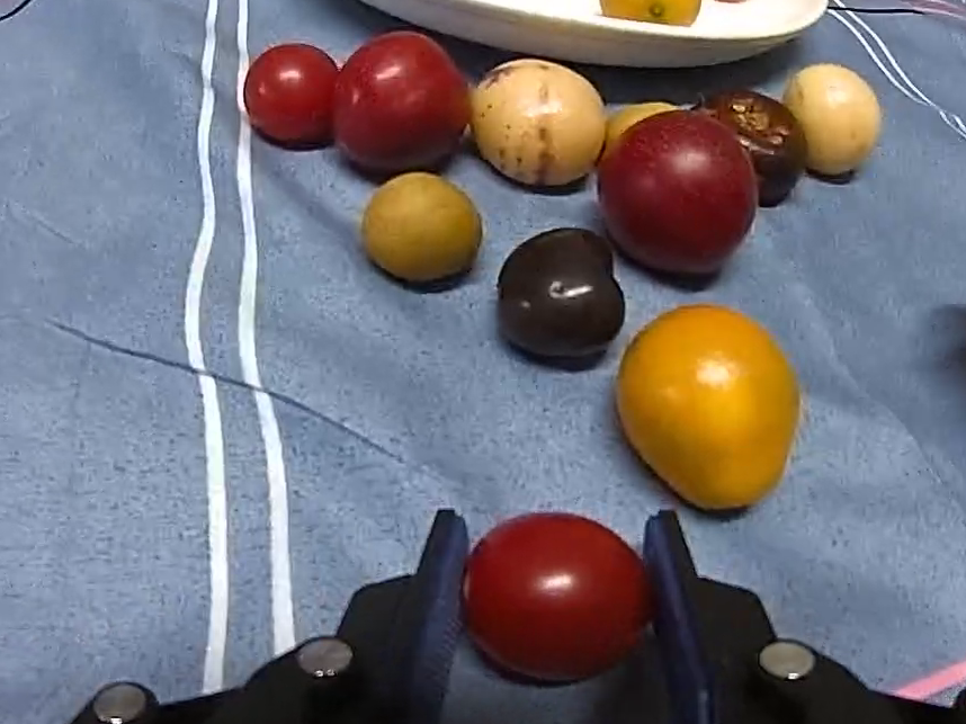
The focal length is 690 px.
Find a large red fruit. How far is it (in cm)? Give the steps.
Pixel: (674, 190)
Edge pixels: (677, 108), (677, 277)
Span in the image = 277 - 108 = 169 px
Real span ≈ 4.3 cm
Distance from the camera = focal length * real span / span in the image = 690 * 4.3 / 169 = 17.6 cm
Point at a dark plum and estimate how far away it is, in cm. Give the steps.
Pixel: (560, 294)
Edge pixels: (560, 229), (560, 365)
Span in the image = 365 - 229 = 136 px
Real span ≈ 3.1 cm
Distance from the camera = focal length * real span / span in the image = 690 * 3.1 / 136 = 15.7 cm
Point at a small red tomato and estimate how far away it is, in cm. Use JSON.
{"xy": [556, 596], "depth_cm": 10.1}
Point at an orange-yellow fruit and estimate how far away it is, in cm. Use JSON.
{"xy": [708, 404], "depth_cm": 12.6}
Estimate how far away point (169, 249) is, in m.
0.157
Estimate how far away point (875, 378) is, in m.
0.175
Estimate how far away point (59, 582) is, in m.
0.106
